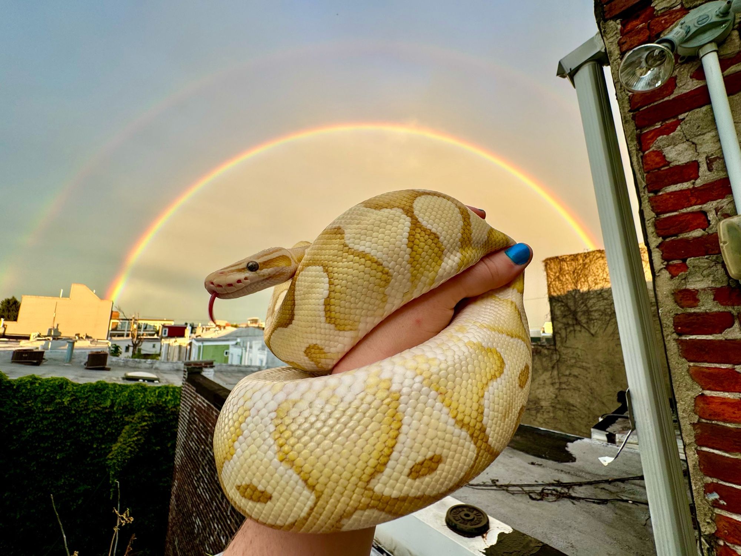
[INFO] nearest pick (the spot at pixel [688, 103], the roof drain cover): the spot at pixel [688, 103]
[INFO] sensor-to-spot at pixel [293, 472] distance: 21.0 in
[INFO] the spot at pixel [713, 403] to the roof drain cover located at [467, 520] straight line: 30.3 in
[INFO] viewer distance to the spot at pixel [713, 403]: 34.7 in
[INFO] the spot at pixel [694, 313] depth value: 36.1 in
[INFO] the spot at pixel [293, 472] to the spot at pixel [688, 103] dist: 46.1 in
